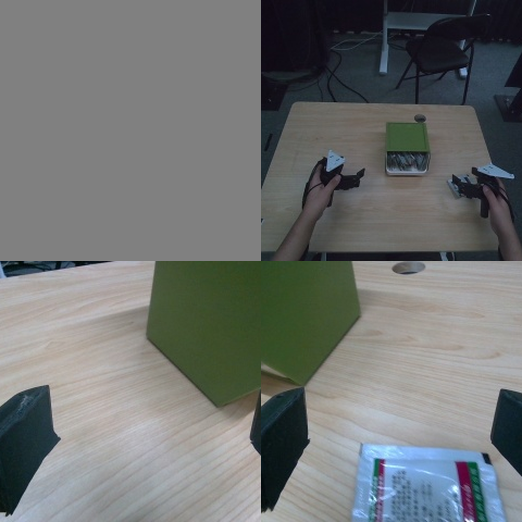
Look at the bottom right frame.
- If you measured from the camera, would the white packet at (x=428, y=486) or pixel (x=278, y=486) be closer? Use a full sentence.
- The nearer to the camera, of the white packet at (x=428, y=486) and pixel (x=278, y=486), is pixel (x=278, y=486).
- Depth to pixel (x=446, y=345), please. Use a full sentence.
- The camera is separated from pixel (x=446, y=345) by 23.1 centimetres.
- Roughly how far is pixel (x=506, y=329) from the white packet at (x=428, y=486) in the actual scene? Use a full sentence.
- The direct distance between pixel (x=506, y=329) and the white packet at (x=428, y=486) works out to 18.0 centimetres.
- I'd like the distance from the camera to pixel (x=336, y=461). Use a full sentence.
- Seen from the camera, pixel (x=336, y=461) lies at a depth of 16.0 centimetres.
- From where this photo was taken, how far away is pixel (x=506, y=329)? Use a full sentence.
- Measured from the camera, pixel (x=506, y=329) is 24.1 centimetres away.
